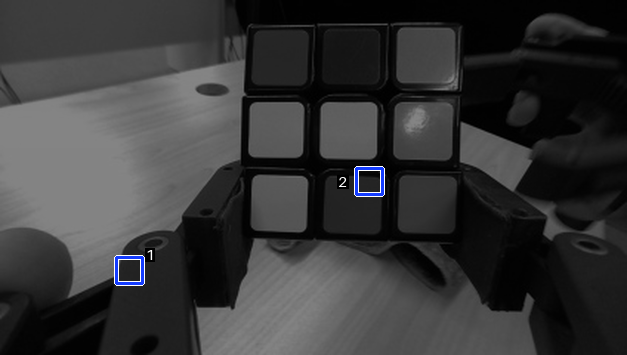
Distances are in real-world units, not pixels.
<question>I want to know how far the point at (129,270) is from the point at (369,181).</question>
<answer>5.9 cm.</answer>
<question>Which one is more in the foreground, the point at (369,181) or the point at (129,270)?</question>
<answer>The point at (129,270).</answer>
